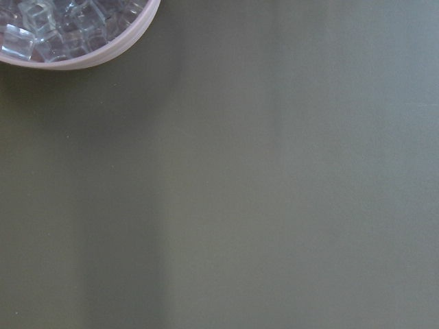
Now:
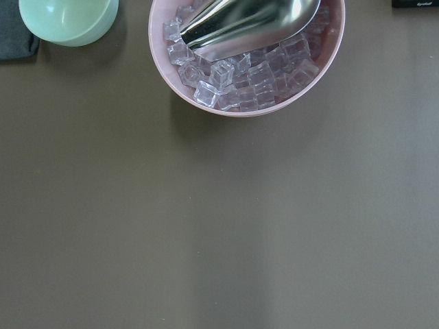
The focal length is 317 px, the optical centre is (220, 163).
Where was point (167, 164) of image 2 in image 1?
out of view
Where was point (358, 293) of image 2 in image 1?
[228, 254]
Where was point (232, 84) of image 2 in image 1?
[56, 29]
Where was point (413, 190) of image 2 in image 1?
[277, 142]
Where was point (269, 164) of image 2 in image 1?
[123, 126]
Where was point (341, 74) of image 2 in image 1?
[197, 15]
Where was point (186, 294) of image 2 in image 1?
[43, 283]
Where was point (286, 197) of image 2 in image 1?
[146, 161]
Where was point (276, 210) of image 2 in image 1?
[135, 177]
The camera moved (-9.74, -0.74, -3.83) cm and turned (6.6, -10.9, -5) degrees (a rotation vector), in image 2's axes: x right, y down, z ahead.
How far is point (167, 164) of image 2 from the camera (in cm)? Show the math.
Match in image 1: out of view, so can't triangulate
Estimated depth ≈ 42.1 cm
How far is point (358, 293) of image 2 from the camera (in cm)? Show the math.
Match in image 1: (228, 254)
Lens distortion: small
Without the rotation = (228, 254) rotated by (-6.6, 10.9, 5) degrees = (281, 301)
Disparity in x = 281 - 358 = -77 px
Pixels from centre = 281 - 220 = 61 px
Depth = (focal length * move right - pixels from centre * move ahead) / disparity = (317 * (-9.74) - 61 * (-3.83)) / (-77) = (-3087.58 - (-233.63)) / (-77) = -2853.95 / (-77) = 37.1 cm
